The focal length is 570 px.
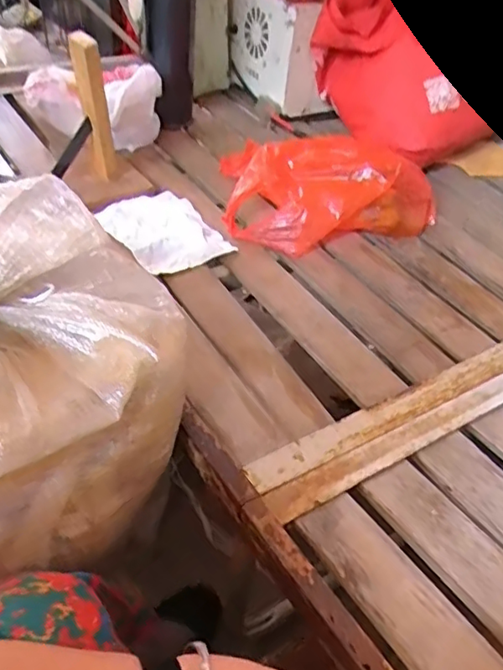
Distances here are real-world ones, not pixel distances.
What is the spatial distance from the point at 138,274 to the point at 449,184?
2.074 feet

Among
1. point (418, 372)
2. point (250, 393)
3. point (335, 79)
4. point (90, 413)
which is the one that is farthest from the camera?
point (335, 79)

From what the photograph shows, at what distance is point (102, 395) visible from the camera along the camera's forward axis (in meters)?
0.417

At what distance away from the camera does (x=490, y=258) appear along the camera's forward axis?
799 mm

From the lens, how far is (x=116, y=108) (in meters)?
0.869

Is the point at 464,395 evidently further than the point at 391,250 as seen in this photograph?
No

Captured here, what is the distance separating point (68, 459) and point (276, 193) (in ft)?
1.613

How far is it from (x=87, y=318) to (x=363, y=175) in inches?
18.36

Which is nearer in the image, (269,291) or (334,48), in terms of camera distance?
(269,291)

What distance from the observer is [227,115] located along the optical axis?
107.7cm

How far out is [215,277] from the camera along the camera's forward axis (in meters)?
0.705

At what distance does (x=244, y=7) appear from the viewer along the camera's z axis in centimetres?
104.5

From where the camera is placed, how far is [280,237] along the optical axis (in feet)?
2.433

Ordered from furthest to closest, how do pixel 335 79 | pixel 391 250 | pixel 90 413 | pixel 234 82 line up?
pixel 234 82 → pixel 335 79 → pixel 391 250 → pixel 90 413

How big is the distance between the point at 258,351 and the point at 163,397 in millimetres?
180

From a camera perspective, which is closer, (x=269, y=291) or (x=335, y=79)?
(x=269, y=291)

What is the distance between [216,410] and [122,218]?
343 mm

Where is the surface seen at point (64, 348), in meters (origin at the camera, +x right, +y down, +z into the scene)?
(-0.144, 0.011, 0.443)

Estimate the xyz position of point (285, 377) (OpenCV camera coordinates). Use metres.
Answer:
(0.035, 0.046, 0.600)

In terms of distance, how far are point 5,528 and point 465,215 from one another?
2.510ft

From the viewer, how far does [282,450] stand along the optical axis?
523 mm

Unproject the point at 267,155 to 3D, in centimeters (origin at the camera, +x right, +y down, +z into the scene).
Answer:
(2.0, -22.2, 75.6)

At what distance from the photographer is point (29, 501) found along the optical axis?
0.399 m
